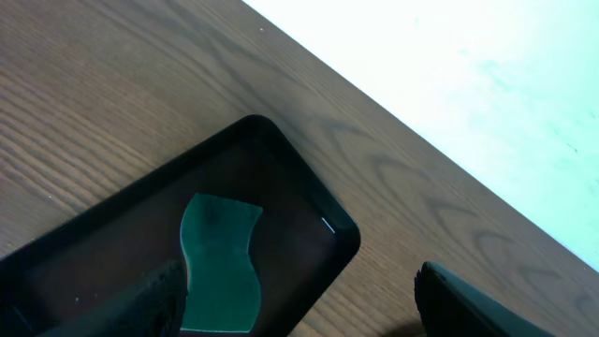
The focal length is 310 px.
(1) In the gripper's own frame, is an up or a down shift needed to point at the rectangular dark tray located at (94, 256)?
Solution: Go down.
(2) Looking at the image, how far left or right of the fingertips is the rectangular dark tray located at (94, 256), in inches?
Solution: Just about 6.9 in left.
